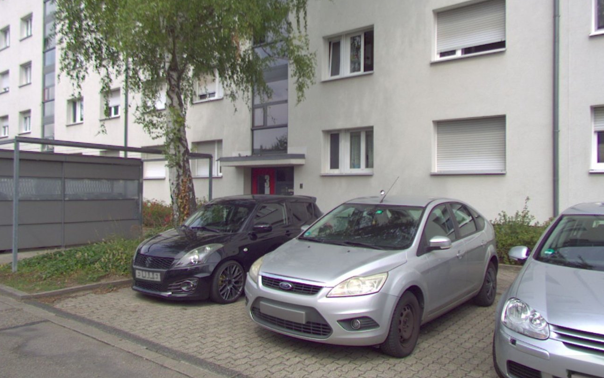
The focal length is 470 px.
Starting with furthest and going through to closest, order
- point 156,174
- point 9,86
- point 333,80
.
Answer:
point 9,86, point 156,174, point 333,80

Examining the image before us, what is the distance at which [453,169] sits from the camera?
11.9 metres

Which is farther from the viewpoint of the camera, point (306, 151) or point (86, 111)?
point (86, 111)

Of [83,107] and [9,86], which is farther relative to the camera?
[9,86]

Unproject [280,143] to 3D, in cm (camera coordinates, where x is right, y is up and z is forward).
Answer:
(-83, 167, 1752)

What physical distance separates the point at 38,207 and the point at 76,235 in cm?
116

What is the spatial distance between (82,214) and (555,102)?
37.3ft

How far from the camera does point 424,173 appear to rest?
12040 mm

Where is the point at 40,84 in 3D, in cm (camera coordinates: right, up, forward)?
(-1481, 573, 2569)

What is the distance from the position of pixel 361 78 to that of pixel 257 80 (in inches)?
117

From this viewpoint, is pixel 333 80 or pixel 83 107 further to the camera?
pixel 83 107

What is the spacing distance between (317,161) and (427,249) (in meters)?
9.22

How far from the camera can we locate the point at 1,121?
97.2ft

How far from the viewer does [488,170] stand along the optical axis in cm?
1136

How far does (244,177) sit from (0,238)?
300 inches

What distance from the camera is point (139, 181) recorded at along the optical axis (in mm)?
12973

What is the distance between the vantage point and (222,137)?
1652 cm

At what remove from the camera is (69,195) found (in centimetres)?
1142

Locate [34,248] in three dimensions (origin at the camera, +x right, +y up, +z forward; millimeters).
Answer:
(-6301, -1365, 10766)

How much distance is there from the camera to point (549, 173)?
33.9ft

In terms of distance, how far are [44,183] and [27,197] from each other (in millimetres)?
509

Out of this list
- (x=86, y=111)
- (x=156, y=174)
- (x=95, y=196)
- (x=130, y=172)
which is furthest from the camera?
(x=86, y=111)

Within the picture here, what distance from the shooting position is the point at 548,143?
1034 cm
